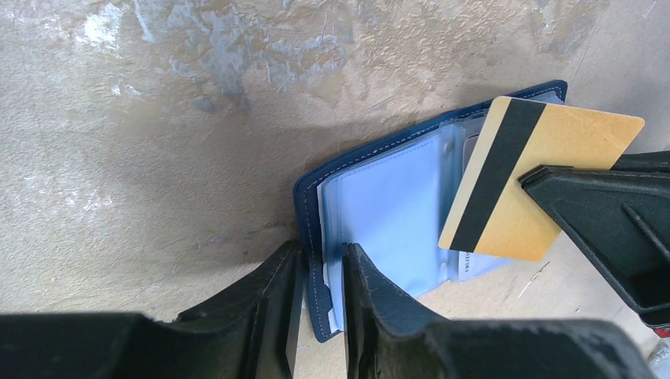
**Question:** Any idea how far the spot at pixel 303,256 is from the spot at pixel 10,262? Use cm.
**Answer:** 9.6 centimetres

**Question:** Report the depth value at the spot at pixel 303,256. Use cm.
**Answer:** 14.1 centimetres

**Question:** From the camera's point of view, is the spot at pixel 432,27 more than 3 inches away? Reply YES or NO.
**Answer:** YES

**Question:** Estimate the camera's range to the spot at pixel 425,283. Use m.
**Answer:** 0.188 metres

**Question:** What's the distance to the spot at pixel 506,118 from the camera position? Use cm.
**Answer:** 13.2 centimetres

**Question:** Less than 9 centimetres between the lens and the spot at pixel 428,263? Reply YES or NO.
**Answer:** NO

